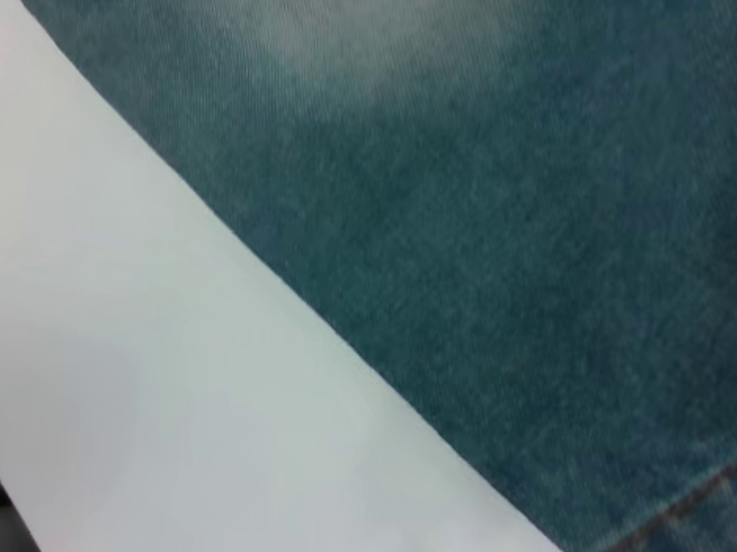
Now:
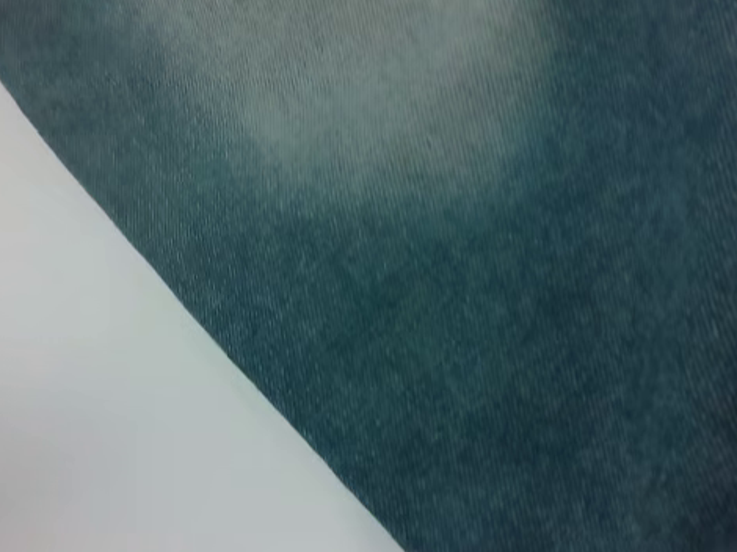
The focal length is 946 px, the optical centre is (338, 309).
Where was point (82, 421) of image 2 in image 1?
[125, 326]
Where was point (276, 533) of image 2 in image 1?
[306, 413]
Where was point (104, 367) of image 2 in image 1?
[143, 276]
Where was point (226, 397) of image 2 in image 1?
[256, 294]
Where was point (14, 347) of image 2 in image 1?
[61, 264]
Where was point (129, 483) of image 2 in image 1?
[171, 379]
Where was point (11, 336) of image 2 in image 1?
[58, 254]
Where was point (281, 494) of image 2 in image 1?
[309, 378]
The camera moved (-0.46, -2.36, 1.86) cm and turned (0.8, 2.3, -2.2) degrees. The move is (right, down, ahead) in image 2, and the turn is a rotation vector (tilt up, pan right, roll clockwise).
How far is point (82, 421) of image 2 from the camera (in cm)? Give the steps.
Same point in image 1: (125, 326)
Lens distortion: small
Corrected for the turn = (125, 326) rotated by (-0.8, -2.3, 2.2) degrees = (84, 330)
Disparity in y = 330 - 421 = -91 px
Pixels from centre = 330 - 309 = 21 px
Depth = (focal length · move down - pixels from centre · move ahead) / disparity = (946 · (-2.36) - 21 · 1.86) / (-91) = (-2232.56 - 39.06) / (-91) = -2271.62 / (-91) = 25.0 cm
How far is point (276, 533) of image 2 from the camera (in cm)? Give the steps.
Same point in image 1: (306, 413)
Lens distortion: small
Corrected for the turn = (306, 413) rotated by (-0.8, -2.3, 2.2) degrees = (264, 425)
Disparity in y = 425 - 533 = -108 px
Pixels from centre = 425 - 309 = 116 px
Depth = (focal length · move down - pixels from centre · move ahead) / disparity = (946 · (-2.36) - 116 · 1.86) / (-108) = (-2232.56 - 215.76) / (-108) = -2448.32 / (-108) = 22.7 cm
